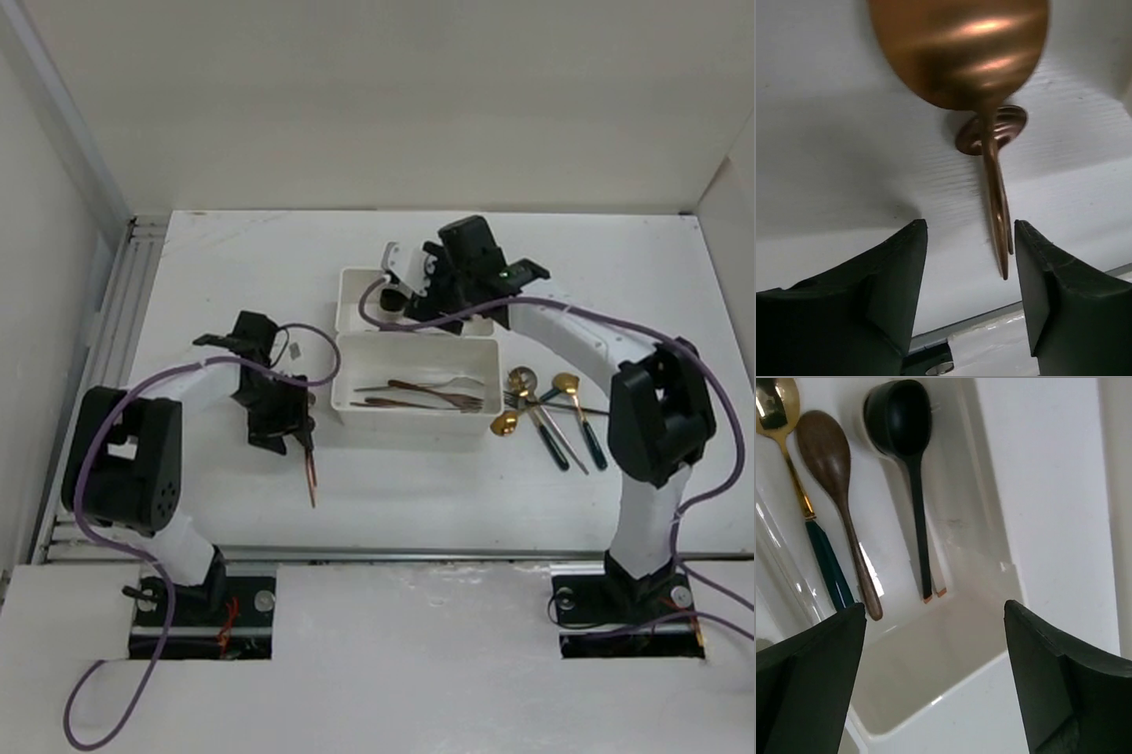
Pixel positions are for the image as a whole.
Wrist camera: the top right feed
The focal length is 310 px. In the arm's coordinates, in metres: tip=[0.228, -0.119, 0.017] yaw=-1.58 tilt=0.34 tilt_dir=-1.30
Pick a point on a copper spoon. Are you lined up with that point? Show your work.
Copper spoon: at (963, 47)
Going straight down, the gripper lands at: (963, 211)
Gap right in the image ≈ 0.000 m
Gap up in the image ≈ 0.085 m
Image right, in the arm's axes = (cos(yaw), sin(yaw)) = (cos(-1.58), sin(-1.58)) = (-0.009, -1.000)
Image up, in the arm's axes = (-sin(yaw), cos(yaw)) = (1.000, -0.009)
Move = gap right × image right + gap up × image up = 0.000 × (-0.009, -1.000) + 0.085 × (1.000, -0.009) = (0.085, -0.001) m
Target = tip + move = (0.228, -0.119) + (0.085, -0.001) = (0.313, -0.120) m
Distance to move = √(0.085² + (-0.001)²) = 0.085 m
Lined up (within 0.02 m)? 0.085 ≥ 0.02, so no
